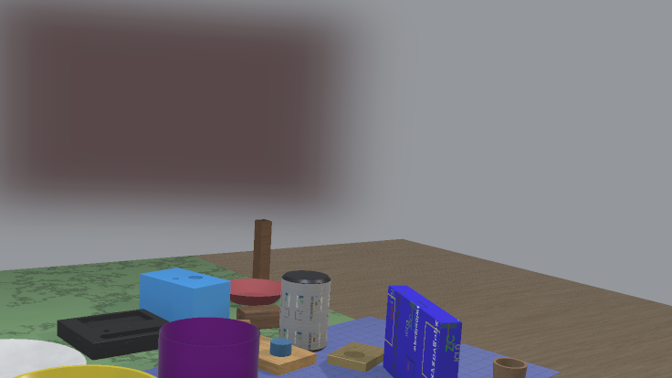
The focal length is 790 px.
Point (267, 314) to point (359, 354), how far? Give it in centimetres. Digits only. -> 19.9
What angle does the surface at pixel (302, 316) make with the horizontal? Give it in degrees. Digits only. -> 90
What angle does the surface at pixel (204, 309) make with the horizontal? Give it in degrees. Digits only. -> 90
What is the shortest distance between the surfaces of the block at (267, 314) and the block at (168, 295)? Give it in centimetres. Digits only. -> 2.0
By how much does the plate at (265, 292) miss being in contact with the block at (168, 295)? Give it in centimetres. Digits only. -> 6.3
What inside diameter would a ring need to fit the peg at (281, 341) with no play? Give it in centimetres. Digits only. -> 3.1
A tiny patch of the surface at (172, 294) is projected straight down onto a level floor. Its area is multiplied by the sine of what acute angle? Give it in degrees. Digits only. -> 0
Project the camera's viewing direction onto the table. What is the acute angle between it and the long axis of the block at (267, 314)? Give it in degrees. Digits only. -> 62
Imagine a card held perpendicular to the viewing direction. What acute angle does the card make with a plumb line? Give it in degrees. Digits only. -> 6
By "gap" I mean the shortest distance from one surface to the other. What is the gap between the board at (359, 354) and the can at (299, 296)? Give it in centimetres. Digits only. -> 3.1
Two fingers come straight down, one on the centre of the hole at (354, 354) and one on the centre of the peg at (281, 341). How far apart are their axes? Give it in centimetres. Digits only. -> 10.7
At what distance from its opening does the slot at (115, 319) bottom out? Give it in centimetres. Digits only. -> 0.8
